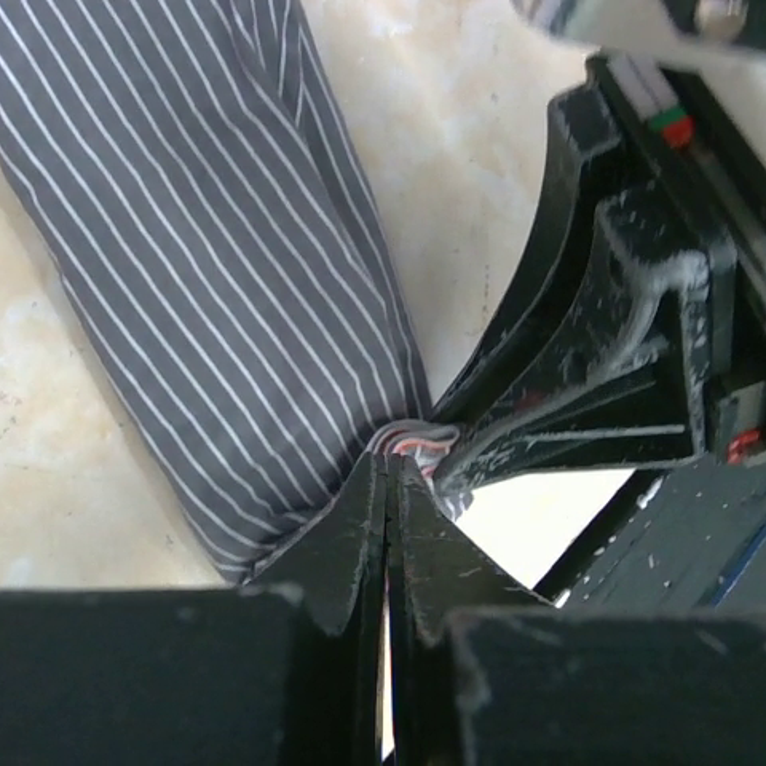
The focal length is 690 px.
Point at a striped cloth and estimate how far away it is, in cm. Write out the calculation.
Location: (158, 110)
Edge pixels: (69, 295), (353, 153)
Span in pixels = √((353 - 69)² + (295 - 153)²) = 318 px
Physical span ≈ 9.7 cm
Depth = focal length · physical span / span in pixels = 690 · 9.7 / 318 = 21.0 cm
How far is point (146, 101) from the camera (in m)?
0.195
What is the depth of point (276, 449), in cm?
20.5
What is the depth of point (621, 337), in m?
0.139
